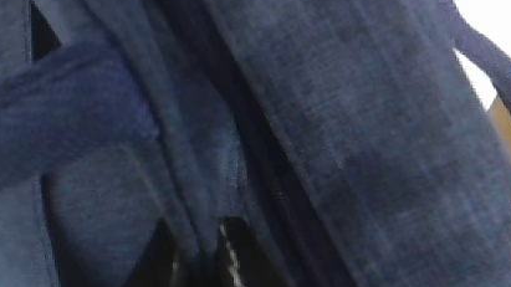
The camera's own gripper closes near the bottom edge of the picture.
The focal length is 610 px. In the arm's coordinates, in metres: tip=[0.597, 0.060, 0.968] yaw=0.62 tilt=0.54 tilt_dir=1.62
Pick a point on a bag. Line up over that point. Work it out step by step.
Bag: pixel (122, 21)
Spot straight below the gripper: (79, 200)
Error right in the image ≈ -0.020 m (measured parallel to the ground, though from here the point appears right of the landing spot)
Error up in the image ≈ 0.046 m
Image right, in the arm's axes = (cos(yaw), sin(yaw)) = (cos(0.62), sin(0.62)) = (0.814, 0.581)
Image up, in the arm's axes = (-sin(yaw), cos(yaw)) = (-0.581, 0.814)
Move = error right × image right + error up × image up = -0.020 × (0.814, 0.581) + 0.046 × (-0.581, 0.814) = (-0.043, 0.026) m
Target = tip + move = (0.597, 0.060) + (-0.043, 0.026) = (0.554, 0.086) m
Distance to move = √((-0.043)² + 0.026²) = 0.050 m
Lined up already (within 0.02 m)? 0.050 ≥ 0.02, so no
